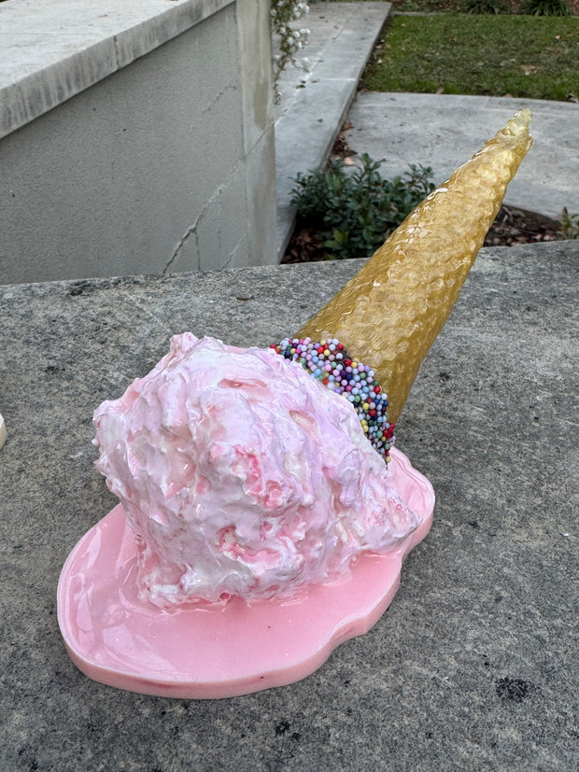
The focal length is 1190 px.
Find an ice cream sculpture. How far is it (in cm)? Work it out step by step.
Location: (273, 474)
Edge pixels: (119, 684), (529, 115)
Apparent size = √((529 - 119)² + (684 - 115)²) = 701 px
True size ≈ 30.9 cm
Distance from the camera = focal length × true size / apparent size = 1190 × 30.9 / 701 = 52.5 cm
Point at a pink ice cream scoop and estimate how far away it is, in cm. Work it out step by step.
Location: (243, 478)
Edge pixels: (94, 414), (397, 542)
Apparent size = √((397 - 94)² + (542 - 414)²) = 329 px
True size ≈ 14.0 cm
Distance from the camera = focal length × true size / apparent size = 1190 × 14.0 / 329 = 50.6 cm
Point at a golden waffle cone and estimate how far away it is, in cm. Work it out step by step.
Location: (423, 269)
Edge pixels: (359, 358), (529, 112)
Apparent size = √((529 - 359)² + (358 - 112)²) = 299 px
True size ≈ 15.2 cm
Distance from the camera = focal length × true size / apparent size = 1190 × 15.2 / 299 = 60.5 cm
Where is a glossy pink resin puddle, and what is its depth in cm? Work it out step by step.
Location: (218, 631)
Edge pixels: (66, 639), (397, 586)
Apparent size = √((397 - 66)² + (639 - 586)²) = 335 px
True size ≈ 14.8 cm
Distance from the camera = focal length × true size / apparent size = 1190 × 14.8 / 335 = 52.6 cm
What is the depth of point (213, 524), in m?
0.497
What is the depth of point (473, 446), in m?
0.662
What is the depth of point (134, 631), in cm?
52.5
